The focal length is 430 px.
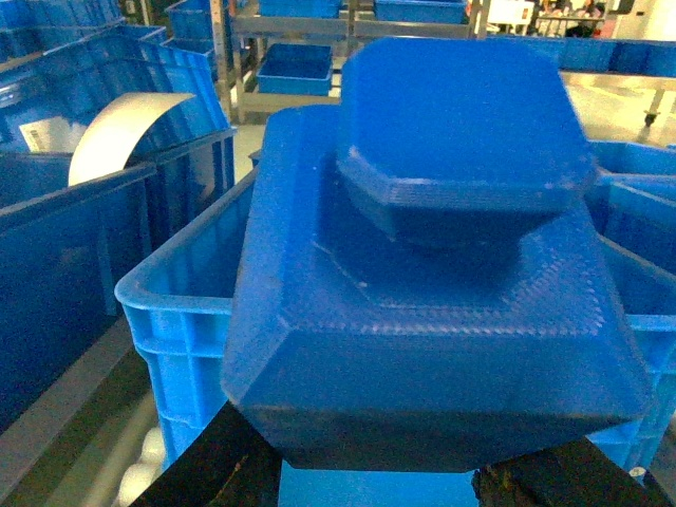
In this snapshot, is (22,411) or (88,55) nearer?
(22,411)

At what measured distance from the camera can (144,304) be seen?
20.0 centimetres

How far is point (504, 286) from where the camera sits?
2.31 inches

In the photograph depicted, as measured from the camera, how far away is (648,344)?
8.74 inches

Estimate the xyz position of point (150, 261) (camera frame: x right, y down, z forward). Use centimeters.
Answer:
(-11.7, -0.1, 25.3)

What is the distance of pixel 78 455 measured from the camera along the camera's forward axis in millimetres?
326

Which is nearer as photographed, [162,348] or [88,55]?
[162,348]

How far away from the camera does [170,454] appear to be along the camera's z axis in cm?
25.8

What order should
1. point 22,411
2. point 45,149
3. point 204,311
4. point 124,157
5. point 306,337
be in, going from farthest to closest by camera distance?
point 45,149 > point 124,157 > point 22,411 > point 204,311 > point 306,337

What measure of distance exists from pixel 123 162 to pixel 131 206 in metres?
0.054

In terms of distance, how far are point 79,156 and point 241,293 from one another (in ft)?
1.944

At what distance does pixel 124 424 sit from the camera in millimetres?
357

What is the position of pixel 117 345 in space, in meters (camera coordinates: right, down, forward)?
(-0.225, 0.081, 0.417)

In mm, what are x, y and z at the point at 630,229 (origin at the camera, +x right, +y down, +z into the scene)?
(355, -42, 533)

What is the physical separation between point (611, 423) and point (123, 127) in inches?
23.51

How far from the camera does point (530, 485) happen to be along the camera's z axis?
66 mm

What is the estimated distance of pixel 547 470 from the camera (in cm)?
6.6

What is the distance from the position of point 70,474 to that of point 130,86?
51.5 cm

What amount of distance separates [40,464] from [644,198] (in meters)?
0.641

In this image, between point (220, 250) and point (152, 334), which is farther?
point (220, 250)

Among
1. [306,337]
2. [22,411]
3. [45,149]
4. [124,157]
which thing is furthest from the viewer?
[45,149]

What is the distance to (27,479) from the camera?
28.4 cm
